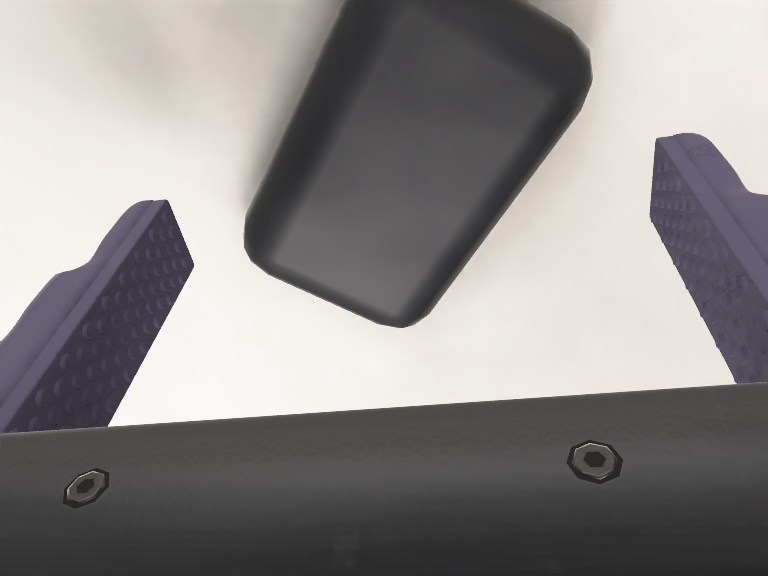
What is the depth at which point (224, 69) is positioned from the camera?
19.5 centimetres

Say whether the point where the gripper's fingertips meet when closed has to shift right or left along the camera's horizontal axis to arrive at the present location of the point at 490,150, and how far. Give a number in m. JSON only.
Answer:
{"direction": "right", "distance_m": 0.024}

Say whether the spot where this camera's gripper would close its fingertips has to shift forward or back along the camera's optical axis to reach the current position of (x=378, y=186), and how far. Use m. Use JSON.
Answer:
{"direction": "forward", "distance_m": 0.029}

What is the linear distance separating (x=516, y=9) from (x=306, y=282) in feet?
0.325

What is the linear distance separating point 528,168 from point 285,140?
69 millimetres

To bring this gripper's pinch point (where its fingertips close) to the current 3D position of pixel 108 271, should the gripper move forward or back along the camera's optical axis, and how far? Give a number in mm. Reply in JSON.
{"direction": "back", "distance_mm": 22}

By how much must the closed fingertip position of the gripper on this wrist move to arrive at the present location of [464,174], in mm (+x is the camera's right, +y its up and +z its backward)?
(17, 12, -25)

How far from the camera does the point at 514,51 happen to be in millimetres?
158

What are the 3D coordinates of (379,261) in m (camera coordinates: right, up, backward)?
(-0.001, 0.008, -0.196)

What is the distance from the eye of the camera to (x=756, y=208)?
108 mm

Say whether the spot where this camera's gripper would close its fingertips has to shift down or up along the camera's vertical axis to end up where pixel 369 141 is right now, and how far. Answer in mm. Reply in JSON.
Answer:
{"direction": "up", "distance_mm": 20}

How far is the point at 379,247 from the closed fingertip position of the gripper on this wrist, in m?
0.042

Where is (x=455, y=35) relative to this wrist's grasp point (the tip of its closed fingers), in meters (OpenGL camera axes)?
(0.013, 0.042, -0.004)

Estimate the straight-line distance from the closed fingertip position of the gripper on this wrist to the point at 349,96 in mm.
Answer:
37

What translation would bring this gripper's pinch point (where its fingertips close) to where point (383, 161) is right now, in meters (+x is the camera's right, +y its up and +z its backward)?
(-0.005, 0.016, -0.025)

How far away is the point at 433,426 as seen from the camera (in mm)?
65

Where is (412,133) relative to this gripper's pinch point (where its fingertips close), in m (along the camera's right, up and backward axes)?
(0.003, 0.022, -0.019)

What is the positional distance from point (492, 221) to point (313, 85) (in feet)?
0.211

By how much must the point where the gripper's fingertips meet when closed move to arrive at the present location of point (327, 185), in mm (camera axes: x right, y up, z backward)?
(-21, 10, -30)

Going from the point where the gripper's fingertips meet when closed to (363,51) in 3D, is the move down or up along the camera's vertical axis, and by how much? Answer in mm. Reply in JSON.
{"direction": "up", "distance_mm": 40}
